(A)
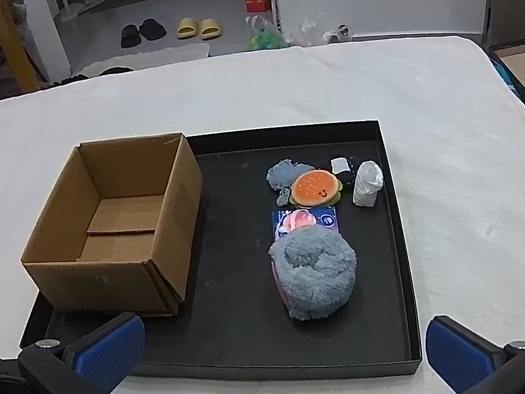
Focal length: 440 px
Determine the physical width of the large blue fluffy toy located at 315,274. 75 mm.
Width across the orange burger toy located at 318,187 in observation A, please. 58 mm.
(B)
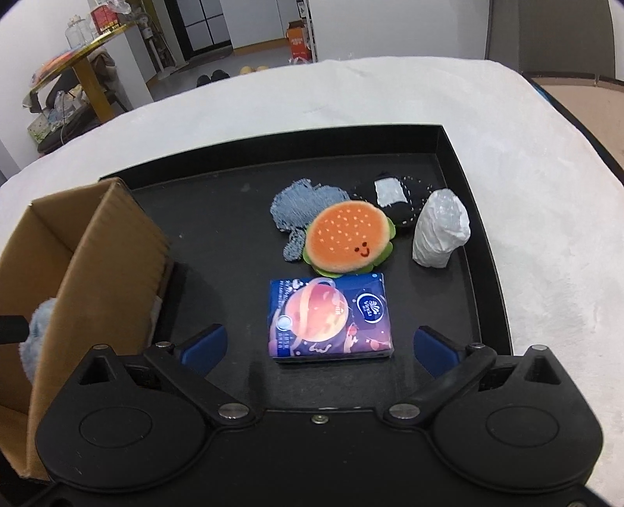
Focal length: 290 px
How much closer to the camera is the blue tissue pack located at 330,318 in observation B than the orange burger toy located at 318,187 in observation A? 360 mm.
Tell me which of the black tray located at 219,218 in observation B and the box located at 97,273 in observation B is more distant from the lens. The black tray.
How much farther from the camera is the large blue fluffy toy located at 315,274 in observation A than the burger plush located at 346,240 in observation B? 212 mm.
